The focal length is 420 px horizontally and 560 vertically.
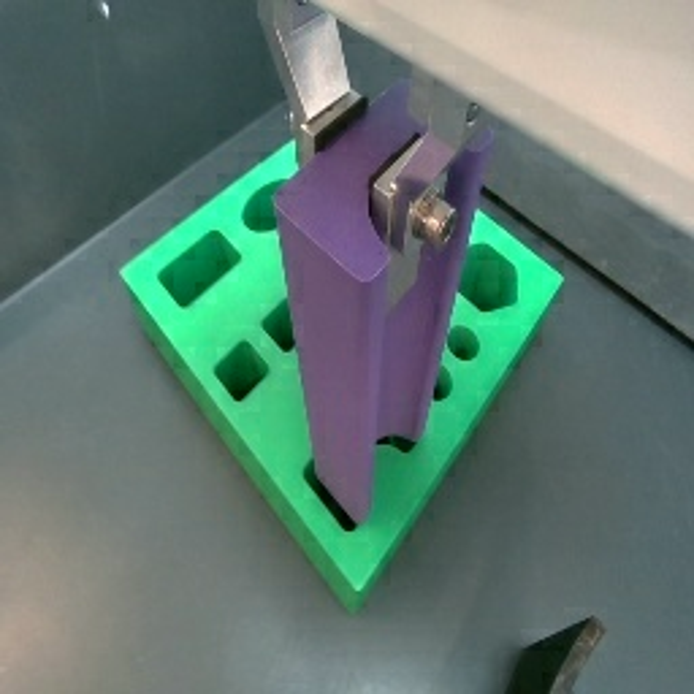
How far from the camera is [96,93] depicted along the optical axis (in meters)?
0.342

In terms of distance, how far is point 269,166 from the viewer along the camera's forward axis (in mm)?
351

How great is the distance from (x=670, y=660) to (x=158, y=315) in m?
0.352

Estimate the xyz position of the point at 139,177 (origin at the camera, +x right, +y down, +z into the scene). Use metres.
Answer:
(-0.186, -0.118, 0.391)

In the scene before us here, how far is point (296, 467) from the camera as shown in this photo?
0.780 ft

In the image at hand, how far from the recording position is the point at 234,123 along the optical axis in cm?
44.5

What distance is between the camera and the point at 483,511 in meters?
0.282

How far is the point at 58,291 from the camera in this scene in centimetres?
34.9

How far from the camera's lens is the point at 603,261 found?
0.376 meters

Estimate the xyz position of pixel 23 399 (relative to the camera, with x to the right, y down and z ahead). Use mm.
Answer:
(-229, 29, 303)

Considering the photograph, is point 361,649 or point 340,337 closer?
point 340,337

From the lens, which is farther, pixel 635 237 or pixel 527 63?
pixel 635 237

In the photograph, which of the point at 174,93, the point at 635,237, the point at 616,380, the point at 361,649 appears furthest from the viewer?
the point at 174,93

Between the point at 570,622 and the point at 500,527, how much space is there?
2.16 inches

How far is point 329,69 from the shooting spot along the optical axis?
4.85 inches

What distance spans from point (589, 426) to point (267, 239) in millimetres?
262

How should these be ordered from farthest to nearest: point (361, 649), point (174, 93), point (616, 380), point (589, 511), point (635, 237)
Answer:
point (174, 93)
point (635, 237)
point (616, 380)
point (589, 511)
point (361, 649)

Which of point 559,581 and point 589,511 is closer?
point 559,581

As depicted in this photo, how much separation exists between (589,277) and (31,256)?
1.582ft

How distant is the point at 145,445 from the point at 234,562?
0.091 metres

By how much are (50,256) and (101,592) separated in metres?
0.225

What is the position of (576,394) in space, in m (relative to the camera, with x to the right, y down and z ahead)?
(0.183, 0.028, 0.325)

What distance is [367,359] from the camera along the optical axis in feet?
0.422
